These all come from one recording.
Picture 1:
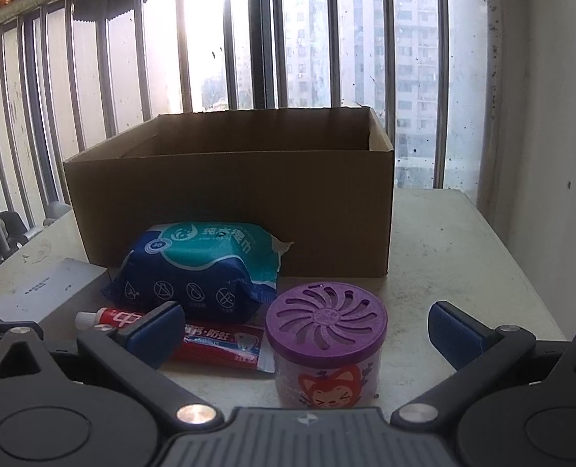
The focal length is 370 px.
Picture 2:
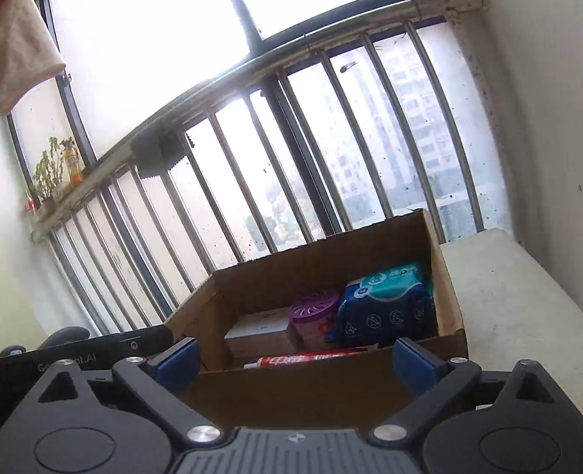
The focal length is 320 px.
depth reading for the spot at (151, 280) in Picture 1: 26 cm
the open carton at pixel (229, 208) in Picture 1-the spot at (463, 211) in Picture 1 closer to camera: The open carton at pixel (229, 208) in Picture 1
